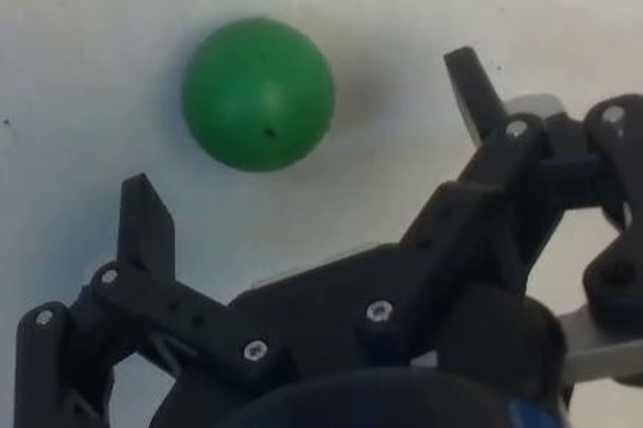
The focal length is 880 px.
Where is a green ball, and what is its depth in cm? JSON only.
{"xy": [258, 95], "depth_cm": 24.1}
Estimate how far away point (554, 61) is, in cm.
27.6
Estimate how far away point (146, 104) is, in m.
0.283
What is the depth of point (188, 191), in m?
0.306
